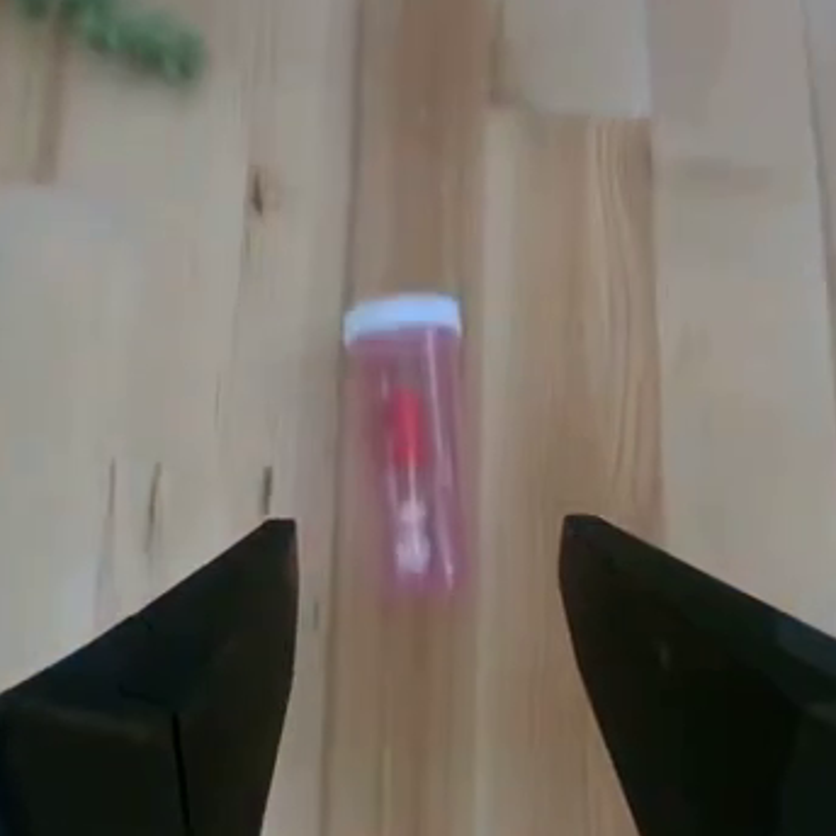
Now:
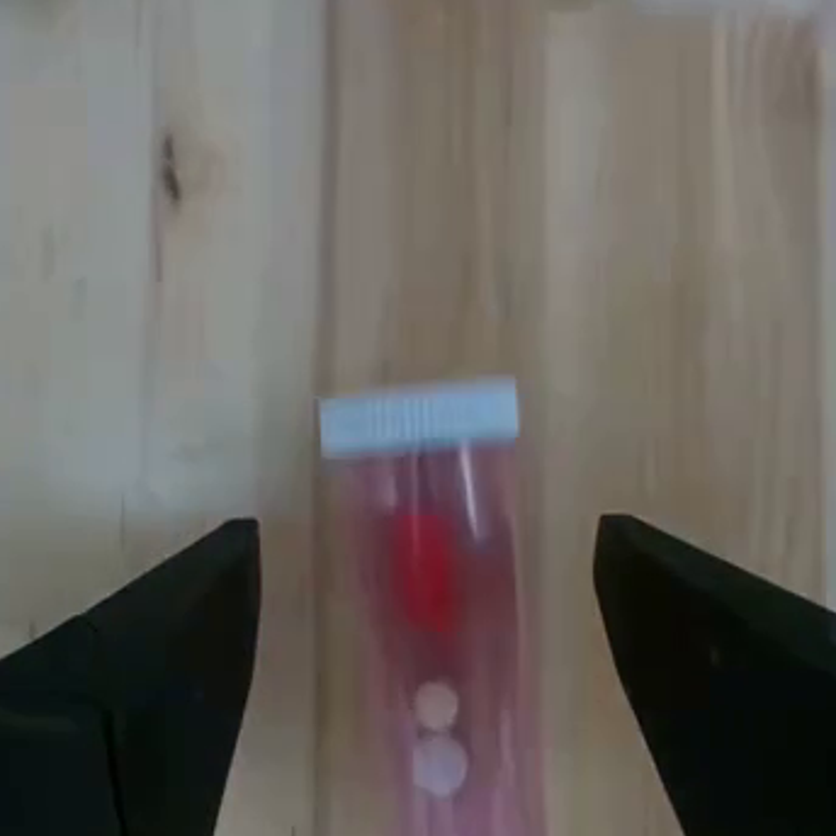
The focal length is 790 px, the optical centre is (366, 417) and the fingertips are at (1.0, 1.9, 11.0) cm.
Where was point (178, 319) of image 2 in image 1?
[258, 282]
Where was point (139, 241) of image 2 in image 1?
[236, 234]
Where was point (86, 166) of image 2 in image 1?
[206, 191]
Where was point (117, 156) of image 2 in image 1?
[226, 186]
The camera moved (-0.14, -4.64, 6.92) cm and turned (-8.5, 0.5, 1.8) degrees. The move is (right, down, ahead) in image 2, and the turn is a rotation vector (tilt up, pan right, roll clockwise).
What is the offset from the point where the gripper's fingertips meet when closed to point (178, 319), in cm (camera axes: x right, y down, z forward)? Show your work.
In image 1: (258, 282)
Lens distortion: small
Without the rotation = (258, 282) rotated by (8.5, -0.5, -1.8) degrees = (241, 161)
Parallax in y = 161 - 319 = -158 px
Pixels from centre = 161 - 417 = -256 px
Depth = (focal length * move down - pixels from centre * move ahead) / parallax = (790 * (-4.64) - (-256) * 6.92) / (-158) = (-3665.6 - (-1771.52)) / (-158) = -1894.08 / (-158) = 12.0 cm
Right of the camera = (x - centre x) * depth / focal length = (178 - 366) * 12.0 / 790 = -2.9 cm
Down from the camera = (y - centre y) * depth / focal length = (319 - 417) * 12.0 / 790 = -1.5 cm
Offset = (right, down, depth) - fingertips = (-2.9, -1.5, 12.0) - (1.0, 1.9, 11.0) = (-3.9, -3.4, 1.0) cm
Between the fingers? no
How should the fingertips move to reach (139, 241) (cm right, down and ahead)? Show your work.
In image 1: (236, 234)
Lens distortion: small
Without the rotation = (236, 234) rotated by (8.5, -0.5, -1.8) degrees = (215, 109)
Parallax in y = 109 - 241 = -132 px
Pixels from centre = 109 - 417 = -308 px
Depth = (focal length * move down - pixels from centre * move ahead) / parallax = (790 * (-4.64) - (-308) * 6.92) / (-132) = (-3665.6 - (-2131.36)) / (-132) = -1534.24 / (-132) = 11.6 cm
Right of the camera = (x - centre x) * depth / focal length = (139 - 366) * 11.6 / 790 = -3.3 cm
Down from the camera = (y - centre y) * depth / focal length = (241 - 417) * 11.6 / 790 = -2.6 cm
Offset = (right, down, depth) - fingertips = (-3.3, -2.6, 11.6) - (1.0, 1.9, 11.0) = (-4.3, -4.5, 0.6) cm
Between the fingers? no
